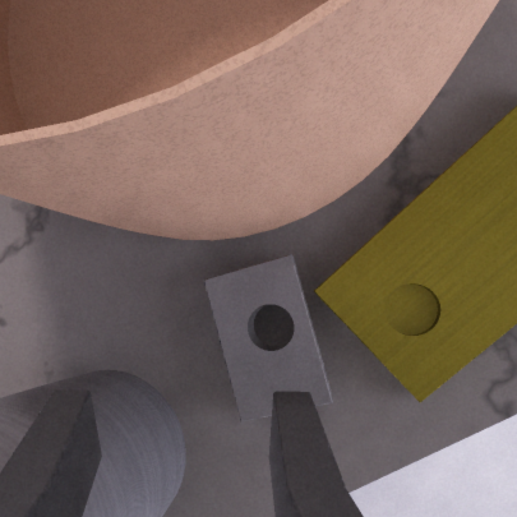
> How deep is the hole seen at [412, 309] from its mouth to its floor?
0.2 inches
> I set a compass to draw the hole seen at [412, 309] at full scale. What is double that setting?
0.8 inches
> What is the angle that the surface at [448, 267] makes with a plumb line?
90°
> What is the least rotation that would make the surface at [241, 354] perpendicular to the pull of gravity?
0°
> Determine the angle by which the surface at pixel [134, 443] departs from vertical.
1°
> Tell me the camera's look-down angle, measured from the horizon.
80°
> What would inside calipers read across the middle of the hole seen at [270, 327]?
0.8 inches
